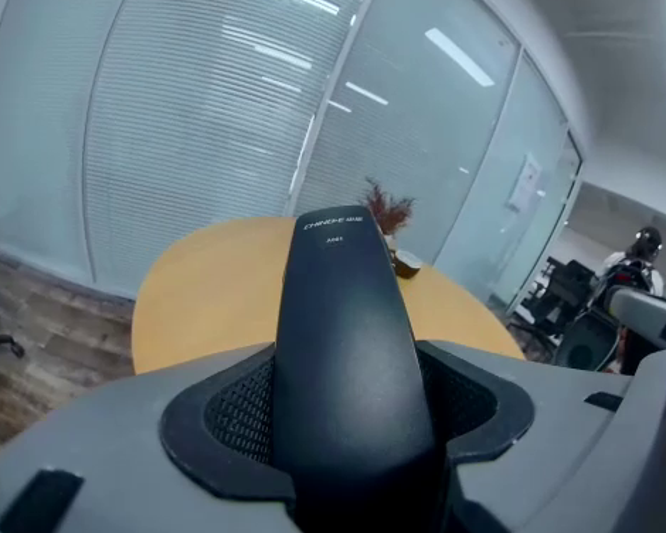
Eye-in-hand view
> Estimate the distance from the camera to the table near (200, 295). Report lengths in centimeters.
34.6
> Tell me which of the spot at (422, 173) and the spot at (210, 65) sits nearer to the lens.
spot at (210, 65)
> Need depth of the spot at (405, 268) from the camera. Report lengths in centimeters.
66.8
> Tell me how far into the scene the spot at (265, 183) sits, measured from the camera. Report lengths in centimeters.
88.4
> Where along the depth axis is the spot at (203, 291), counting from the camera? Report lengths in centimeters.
35.7
